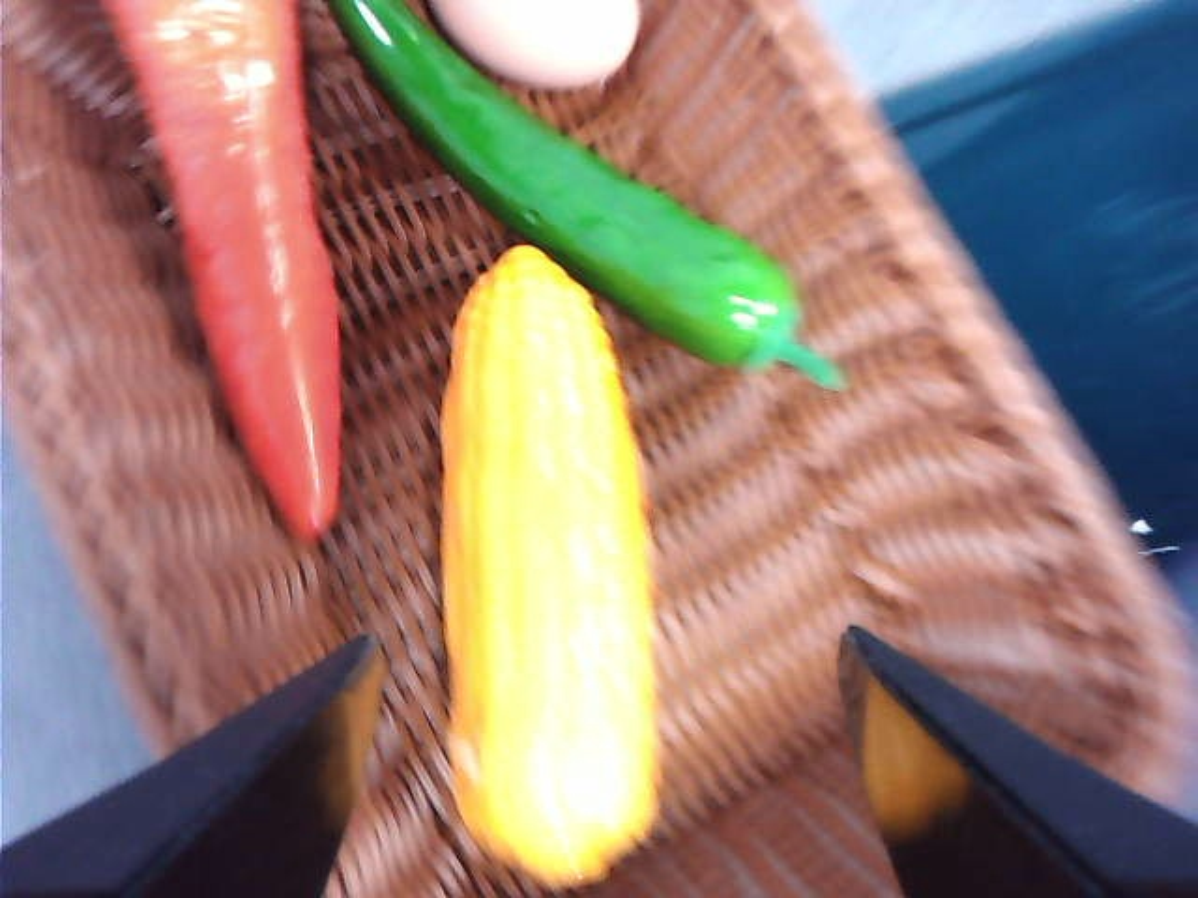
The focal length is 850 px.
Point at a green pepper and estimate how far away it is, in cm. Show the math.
Location: (583, 208)
Endpoints: (352, 44), (841, 384)
Size in pixels = √((841 − 352)² + (384 − 44)²) = 596 px
Physical size ≈ 16.0 cm
Distance from the camera = focal length × physical size / size in pixels = 850 × 16.0 / 596 = 22.8 cm
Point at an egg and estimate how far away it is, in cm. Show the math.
Location: (540, 28)
Endpoints: (457, 44), (633, 44)
Size in pixels = 633 − 457 = 176 px
Physical size ≈ 4.9 cm
Distance from the camera = focal length × physical size / size in pixels = 850 × 4.9 / 176 = 23.7 cm
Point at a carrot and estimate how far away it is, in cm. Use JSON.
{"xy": [253, 262], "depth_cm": 19.9}
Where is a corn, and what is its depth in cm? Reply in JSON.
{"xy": [545, 582], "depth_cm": 18.0}
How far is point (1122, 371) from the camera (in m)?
0.276
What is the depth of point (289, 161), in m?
0.203
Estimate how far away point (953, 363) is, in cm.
20.6
